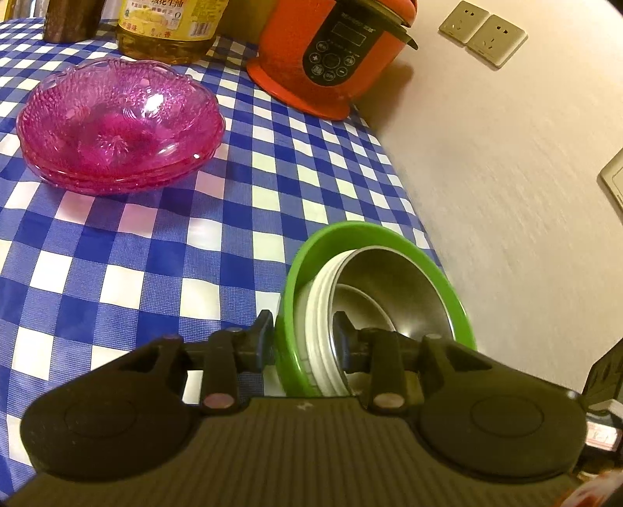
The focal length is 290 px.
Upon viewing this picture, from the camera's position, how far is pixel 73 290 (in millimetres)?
140

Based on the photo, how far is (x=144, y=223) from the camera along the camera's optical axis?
19.5 centimetres

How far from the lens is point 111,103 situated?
0.701ft

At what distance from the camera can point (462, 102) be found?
0.35 m

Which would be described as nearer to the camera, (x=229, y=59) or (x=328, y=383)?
(x=328, y=383)

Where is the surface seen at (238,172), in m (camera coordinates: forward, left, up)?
(0.276, 0.065, 0.074)

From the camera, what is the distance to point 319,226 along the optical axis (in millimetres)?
288

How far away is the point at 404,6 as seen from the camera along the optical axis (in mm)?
296

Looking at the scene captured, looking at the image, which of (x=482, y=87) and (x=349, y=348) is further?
(x=482, y=87)

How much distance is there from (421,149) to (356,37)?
0.21 m

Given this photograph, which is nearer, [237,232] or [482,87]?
[237,232]

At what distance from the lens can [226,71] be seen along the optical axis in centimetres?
39.4

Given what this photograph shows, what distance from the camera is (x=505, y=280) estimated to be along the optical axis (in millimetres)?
288

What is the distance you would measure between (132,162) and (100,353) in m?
0.15

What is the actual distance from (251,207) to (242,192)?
0.02 metres

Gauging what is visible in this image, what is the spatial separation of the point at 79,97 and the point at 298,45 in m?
0.29

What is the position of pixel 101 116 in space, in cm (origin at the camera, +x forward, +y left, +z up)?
(20.8, 19.4, 12.5)

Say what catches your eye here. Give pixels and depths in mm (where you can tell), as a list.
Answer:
- red pressure cooker [330,58]: 338 mm
- blue checked tablecloth [155,249]: 189 mm
- oil bottle [171,27]: 277 mm
- green bowl [373,241]
- nested steel bowl [393,289]: 192 mm
- wall [506,195]: 296 mm
